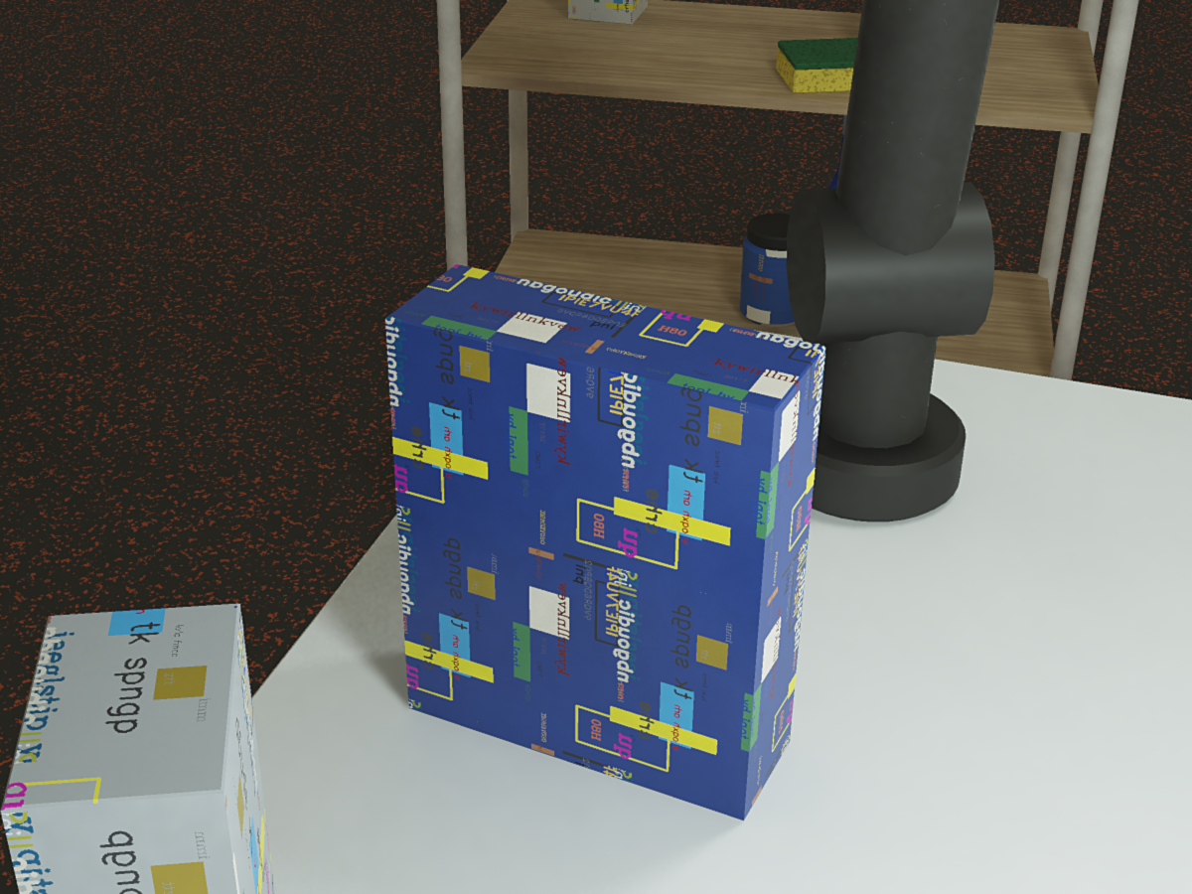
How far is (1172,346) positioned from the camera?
2.388 meters

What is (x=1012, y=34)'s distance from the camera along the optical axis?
5.704 ft

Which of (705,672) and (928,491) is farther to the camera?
(928,491)

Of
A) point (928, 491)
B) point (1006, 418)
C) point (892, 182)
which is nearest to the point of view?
point (892, 182)

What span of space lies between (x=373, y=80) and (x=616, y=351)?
109.07 inches

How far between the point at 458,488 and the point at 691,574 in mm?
104

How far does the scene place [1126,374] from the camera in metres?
2.314

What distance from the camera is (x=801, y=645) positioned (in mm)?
811

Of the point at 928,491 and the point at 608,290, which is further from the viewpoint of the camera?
the point at 608,290

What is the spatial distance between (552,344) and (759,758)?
197 mm

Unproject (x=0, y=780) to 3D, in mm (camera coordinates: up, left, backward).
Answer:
(-315, 562, -1609)

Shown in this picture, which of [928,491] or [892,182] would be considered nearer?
[892,182]

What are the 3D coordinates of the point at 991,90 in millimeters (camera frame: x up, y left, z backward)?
(333, -370, -1592)

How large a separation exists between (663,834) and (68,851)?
273 mm

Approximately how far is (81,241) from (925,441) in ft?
6.626

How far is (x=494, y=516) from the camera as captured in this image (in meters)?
0.689

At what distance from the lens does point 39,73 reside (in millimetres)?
3313

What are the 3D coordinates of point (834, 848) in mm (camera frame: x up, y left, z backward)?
(-164, -98, -696)

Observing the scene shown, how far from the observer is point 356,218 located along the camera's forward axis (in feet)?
8.974

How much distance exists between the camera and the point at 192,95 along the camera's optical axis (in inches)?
126.46

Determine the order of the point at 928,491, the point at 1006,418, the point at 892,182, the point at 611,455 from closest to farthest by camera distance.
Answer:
the point at 611,455
the point at 892,182
the point at 928,491
the point at 1006,418

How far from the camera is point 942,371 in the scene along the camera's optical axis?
1.045 m

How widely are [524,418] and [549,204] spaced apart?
2.169m
